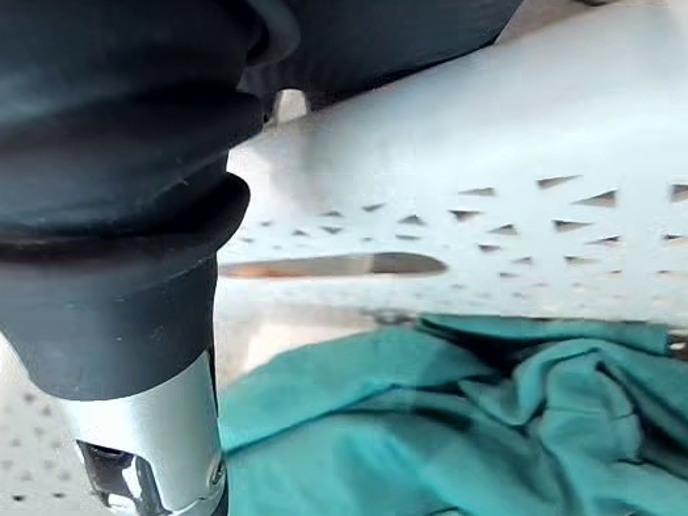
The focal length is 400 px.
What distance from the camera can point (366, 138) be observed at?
83mm

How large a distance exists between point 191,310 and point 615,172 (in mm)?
79

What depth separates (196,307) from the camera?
6.6 centimetres

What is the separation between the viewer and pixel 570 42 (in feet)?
0.219

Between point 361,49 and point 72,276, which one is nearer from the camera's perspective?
point 72,276

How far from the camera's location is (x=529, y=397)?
16.5 centimetres

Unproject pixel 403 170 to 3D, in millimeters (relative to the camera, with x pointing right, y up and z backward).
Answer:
(12, 18, -82)

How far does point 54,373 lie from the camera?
5.9cm

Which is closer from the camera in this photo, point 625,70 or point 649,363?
point 625,70

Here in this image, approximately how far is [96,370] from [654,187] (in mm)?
102

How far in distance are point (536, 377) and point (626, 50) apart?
13.7 cm

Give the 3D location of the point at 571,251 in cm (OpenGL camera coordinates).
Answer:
(5.8, 0.2, -10.5)

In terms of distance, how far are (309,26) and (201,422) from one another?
77 mm

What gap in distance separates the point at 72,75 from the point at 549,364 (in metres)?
0.190

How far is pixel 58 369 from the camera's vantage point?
0.193ft

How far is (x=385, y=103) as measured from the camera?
81 mm

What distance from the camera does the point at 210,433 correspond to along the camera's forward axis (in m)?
0.081

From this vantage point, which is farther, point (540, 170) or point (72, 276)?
point (540, 170)

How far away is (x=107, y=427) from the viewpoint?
6.6 cm

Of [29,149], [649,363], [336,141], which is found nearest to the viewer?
[29,149]

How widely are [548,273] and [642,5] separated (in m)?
0.079

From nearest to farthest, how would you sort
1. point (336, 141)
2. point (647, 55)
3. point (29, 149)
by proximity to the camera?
1. point (29, 149)
2. point (647, 55)
3. point (336, 141)

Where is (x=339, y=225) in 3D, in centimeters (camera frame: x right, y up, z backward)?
(-0.1, 0.9, -10.8)
